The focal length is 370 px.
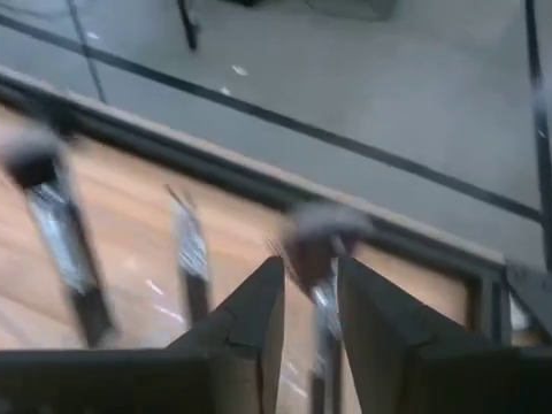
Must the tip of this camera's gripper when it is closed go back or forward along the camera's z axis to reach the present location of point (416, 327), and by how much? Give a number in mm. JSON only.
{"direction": "back", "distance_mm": 43}

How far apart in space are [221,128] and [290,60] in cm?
63.0

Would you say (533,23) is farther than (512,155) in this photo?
Yes

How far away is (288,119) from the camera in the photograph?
66.33 inches

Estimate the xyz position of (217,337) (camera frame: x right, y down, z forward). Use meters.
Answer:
(-0.009, 0.021, 0.060)

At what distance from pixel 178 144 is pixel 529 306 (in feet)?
0.936

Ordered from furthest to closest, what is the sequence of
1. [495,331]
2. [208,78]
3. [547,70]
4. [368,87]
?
1. [547,70]
2. [368,87]
3. [208,78]
4. [495,331]

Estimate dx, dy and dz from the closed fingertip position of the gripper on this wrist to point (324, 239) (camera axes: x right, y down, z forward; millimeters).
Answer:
(10, -5, 48)

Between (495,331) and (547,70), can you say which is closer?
(495,331)

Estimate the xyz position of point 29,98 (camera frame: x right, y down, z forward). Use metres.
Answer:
(-0.205, -0.090, 0.309)

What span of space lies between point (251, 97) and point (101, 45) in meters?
0.776

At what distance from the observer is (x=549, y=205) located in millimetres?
1617

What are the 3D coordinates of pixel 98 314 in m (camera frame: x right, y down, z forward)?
(-0.087, 0.053, 0.182)

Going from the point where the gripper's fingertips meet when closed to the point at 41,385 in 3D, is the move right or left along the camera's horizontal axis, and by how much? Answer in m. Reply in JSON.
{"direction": "left", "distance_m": 0.033}

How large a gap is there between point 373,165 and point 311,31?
0.999 meters

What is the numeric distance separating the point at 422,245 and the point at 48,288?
260 millimetres

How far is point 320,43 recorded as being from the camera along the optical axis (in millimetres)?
2070

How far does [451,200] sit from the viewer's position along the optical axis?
5.066 ft

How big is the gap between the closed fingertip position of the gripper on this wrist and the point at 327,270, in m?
0.052

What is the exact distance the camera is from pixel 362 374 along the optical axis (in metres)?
0.085

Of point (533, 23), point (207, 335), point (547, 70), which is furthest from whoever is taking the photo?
point (533, 23)

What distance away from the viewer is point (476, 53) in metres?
2.290

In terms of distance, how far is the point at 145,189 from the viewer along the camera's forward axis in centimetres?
29.0

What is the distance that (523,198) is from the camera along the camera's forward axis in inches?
63.72

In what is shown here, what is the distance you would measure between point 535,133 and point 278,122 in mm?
1350

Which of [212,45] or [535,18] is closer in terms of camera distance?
[212,45]

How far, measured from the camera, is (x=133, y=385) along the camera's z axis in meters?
0.035
